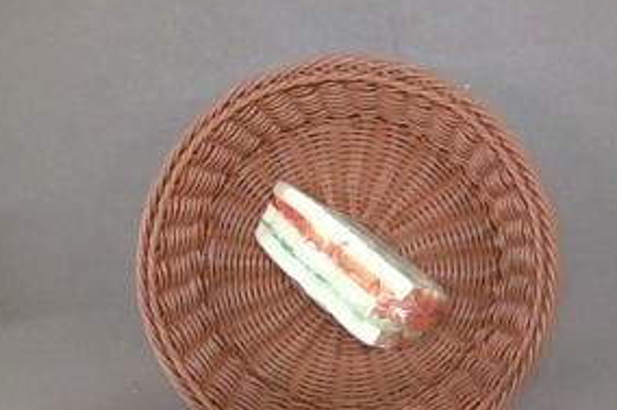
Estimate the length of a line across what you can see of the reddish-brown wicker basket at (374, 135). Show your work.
Physical size ≈ 28.9 cm
Edges: (137, 266), (557, 266)
Apparent size = 557 - 137 = 420 px
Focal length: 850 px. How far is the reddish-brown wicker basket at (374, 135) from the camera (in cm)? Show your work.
Depth = focal length × physical size / apparent size = 850 × 28.9 / 420 = 58.5 cm
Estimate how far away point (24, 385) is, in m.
0.65
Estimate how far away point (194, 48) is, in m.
0.62
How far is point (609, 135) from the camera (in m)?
0.62
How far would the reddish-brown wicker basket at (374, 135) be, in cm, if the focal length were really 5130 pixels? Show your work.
Depth = focal length × physical size / apparent size = 5130 × 28.9 / 420 = 353.0 cm
